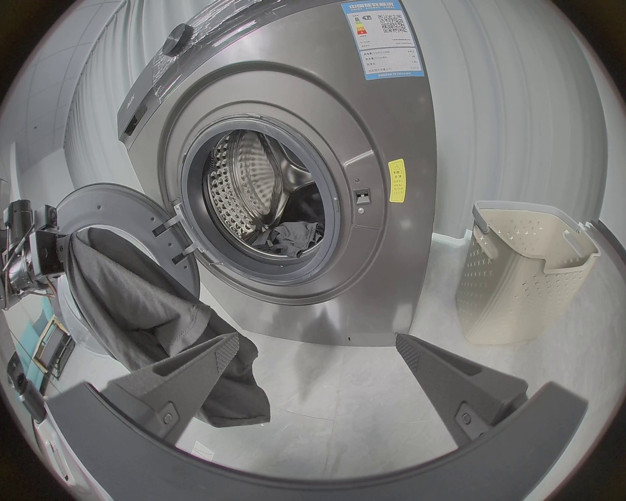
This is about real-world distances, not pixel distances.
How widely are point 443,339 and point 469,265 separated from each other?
0.778 feet

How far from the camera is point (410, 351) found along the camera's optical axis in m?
0.075

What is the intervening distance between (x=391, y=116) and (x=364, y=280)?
0.254m

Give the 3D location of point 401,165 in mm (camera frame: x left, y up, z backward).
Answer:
(-106, 102, -176)

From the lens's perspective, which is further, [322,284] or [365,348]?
[365,348]

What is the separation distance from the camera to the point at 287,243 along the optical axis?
476 millimetres

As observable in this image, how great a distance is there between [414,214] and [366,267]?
117mm

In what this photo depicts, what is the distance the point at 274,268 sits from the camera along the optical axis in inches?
15.53

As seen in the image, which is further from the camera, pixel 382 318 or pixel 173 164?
pixel 382 318

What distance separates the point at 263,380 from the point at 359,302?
0.422m

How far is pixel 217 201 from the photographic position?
399mm

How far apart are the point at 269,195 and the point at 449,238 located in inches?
35.21

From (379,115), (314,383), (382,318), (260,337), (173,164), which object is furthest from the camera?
(260,337)

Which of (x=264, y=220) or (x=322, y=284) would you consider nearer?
(x=322, y=284)

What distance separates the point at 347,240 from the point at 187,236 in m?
0.364

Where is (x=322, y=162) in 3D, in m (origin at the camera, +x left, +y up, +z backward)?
(-0.012, 0.113, -0.203)

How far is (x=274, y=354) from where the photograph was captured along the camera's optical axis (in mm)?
527

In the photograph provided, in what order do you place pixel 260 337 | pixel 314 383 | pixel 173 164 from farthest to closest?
pixel 260 337 > pixel 314 383 > pixel 173 164

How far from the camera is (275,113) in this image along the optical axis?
17.9cm

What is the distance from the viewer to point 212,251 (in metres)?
0.368

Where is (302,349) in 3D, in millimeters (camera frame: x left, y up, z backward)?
(36, -336, -522)

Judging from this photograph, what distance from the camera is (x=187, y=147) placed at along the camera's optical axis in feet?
0.731

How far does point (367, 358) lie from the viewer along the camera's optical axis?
0.443 metres
